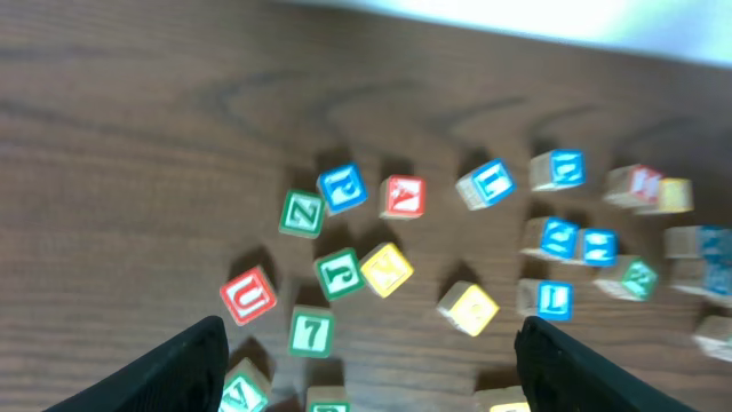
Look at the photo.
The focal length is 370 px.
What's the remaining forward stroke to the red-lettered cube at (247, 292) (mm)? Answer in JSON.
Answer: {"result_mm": 139}
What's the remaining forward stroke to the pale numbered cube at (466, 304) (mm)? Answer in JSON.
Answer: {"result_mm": 160}
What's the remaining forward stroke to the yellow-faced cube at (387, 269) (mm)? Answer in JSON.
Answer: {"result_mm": 164}
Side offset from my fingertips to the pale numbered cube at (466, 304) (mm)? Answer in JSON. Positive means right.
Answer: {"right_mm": 78}
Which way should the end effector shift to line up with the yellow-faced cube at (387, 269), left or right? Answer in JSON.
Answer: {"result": "right"}
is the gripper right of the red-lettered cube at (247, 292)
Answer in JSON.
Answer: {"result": true}
